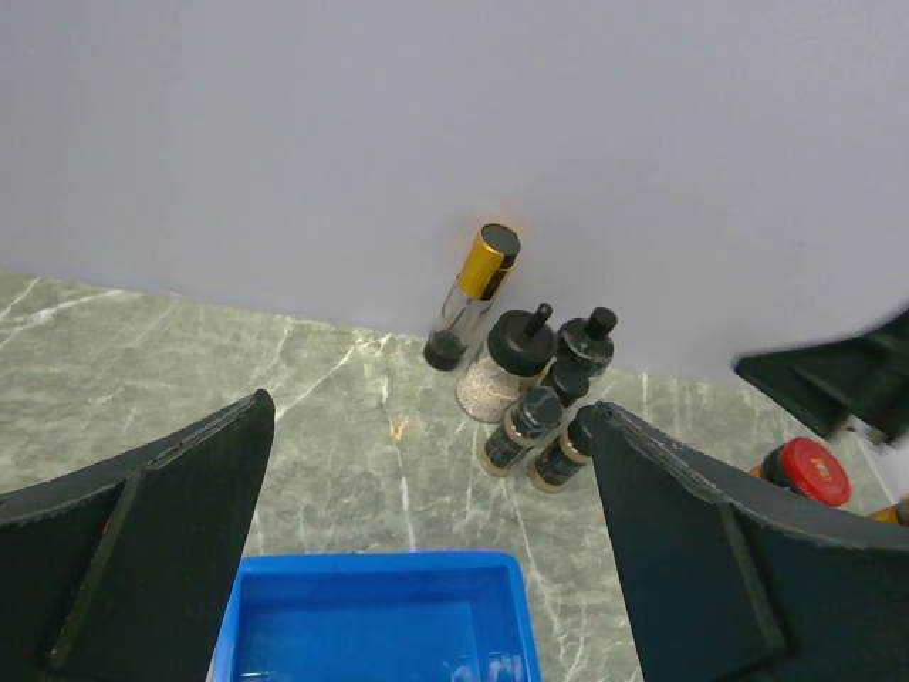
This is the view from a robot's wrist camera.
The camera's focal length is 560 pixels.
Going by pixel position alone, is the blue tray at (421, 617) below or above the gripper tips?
Below.
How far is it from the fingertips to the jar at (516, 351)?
35.5 cm.
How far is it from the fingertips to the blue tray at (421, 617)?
34.4 cm.
